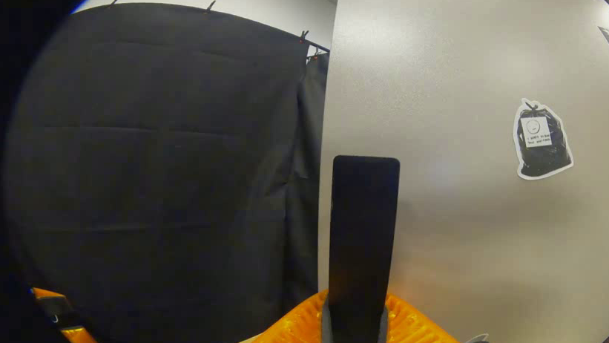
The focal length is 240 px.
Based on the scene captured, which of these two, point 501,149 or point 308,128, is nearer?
point 501,149

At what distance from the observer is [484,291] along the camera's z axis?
11.2cm

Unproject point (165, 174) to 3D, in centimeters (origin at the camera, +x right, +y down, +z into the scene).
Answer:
(-36.0, 0.3, 53.8)

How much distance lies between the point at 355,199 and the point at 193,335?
78.4cm

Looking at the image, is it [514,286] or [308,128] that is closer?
[514,286]

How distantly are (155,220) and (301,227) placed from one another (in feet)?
1.46

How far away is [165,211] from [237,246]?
259 millimetres

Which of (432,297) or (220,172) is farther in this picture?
(220,172)

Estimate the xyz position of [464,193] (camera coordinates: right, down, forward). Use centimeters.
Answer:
(10.0, 1.5, 12.5)

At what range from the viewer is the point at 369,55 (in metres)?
0.16

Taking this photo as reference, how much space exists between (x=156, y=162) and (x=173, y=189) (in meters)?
0.09

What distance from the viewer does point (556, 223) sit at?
86mm

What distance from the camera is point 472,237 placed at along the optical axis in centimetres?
12.1

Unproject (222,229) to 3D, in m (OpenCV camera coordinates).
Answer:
(-0.250, 0.187, 0.658)

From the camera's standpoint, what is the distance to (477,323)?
0.11m

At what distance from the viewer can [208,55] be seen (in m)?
0.58

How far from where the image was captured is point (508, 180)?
11.0cm

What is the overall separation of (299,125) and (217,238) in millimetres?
459

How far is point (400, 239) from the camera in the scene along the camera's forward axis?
14.2 cm

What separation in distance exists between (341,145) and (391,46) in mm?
98

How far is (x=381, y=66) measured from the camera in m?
0.15
